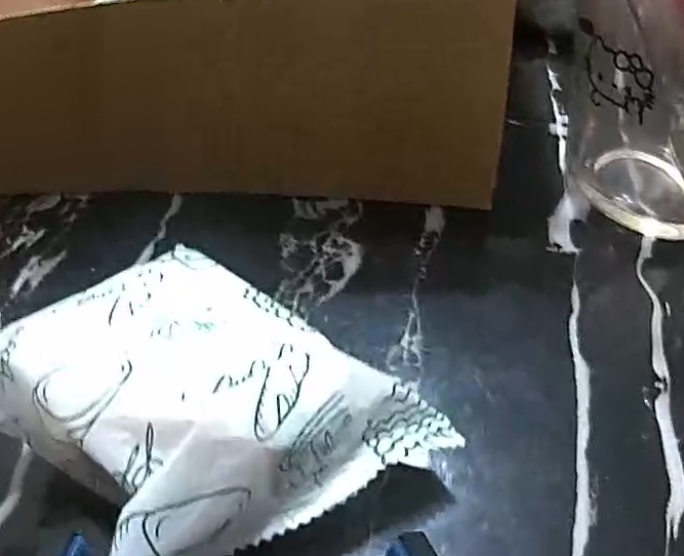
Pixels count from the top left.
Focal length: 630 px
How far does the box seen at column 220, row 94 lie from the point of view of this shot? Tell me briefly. Its depth is about 0.206 metres.
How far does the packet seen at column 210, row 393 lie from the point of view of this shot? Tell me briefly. Its depth is about 0.122 metres.
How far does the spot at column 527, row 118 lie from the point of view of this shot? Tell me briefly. Its depth is about 0.286 metres.
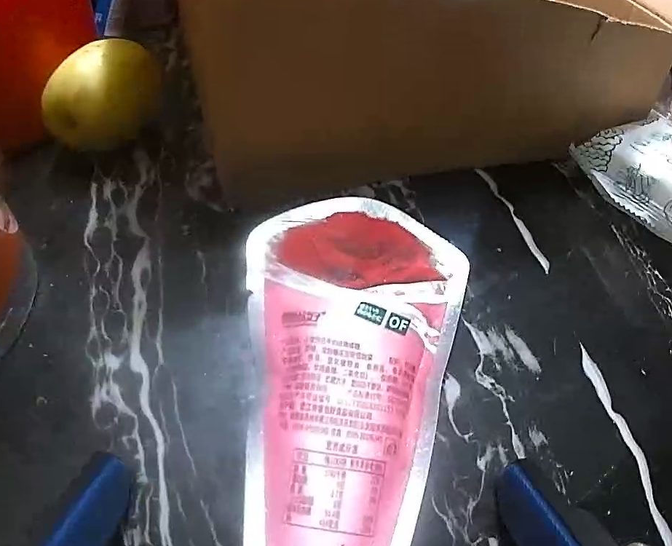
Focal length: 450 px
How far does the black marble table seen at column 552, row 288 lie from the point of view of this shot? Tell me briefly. Its depth is about 0.153 metres.
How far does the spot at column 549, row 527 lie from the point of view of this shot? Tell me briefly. Its depth is about 0.075 metres.
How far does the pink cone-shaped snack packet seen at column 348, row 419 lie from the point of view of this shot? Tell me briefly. Its depth is about 0.110 metres.
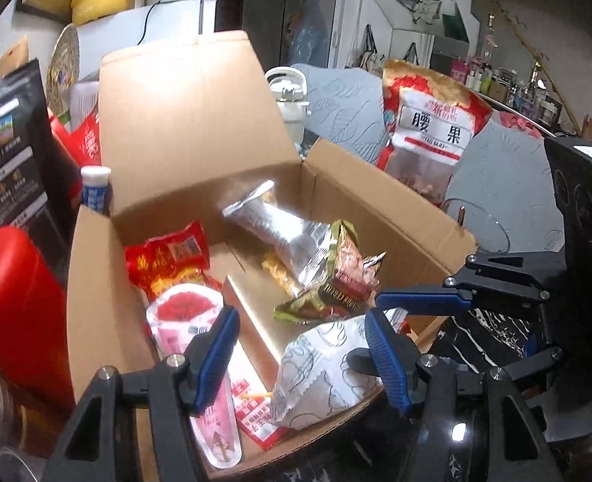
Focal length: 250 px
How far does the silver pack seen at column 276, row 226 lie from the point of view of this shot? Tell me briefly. Its depth is about 0.238 metres.
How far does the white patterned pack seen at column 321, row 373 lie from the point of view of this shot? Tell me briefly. Its depth is about 0.113 metres.
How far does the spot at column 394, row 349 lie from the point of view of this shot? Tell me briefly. Its depth is about 0.081 metres.
